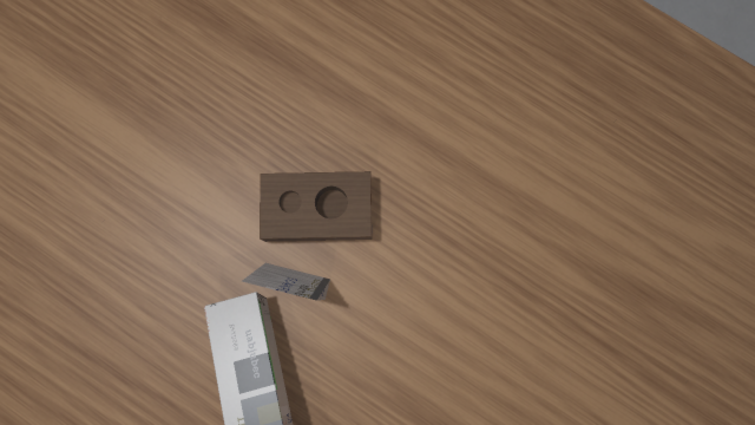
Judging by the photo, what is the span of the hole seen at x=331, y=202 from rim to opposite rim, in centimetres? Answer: 2.6 centimeters
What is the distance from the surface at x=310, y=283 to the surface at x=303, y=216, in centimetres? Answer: 5.3 centimeters
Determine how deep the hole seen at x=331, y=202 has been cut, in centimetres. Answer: 1.7 centimeters
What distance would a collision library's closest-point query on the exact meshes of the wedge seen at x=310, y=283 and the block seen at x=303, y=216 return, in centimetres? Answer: 1.7 centimeters
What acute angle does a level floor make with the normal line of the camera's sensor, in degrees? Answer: 82°
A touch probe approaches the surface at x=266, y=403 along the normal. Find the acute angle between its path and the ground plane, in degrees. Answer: 81°
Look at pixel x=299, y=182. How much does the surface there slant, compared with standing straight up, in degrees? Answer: 90°
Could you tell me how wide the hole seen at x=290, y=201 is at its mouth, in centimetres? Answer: 1.8 centimeters
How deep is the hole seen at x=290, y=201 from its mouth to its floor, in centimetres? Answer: 0.7 centimeters
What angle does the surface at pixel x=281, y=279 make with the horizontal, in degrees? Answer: 75°
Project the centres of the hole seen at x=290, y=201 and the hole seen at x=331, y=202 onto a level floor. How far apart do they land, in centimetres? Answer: 3.2 centimeters
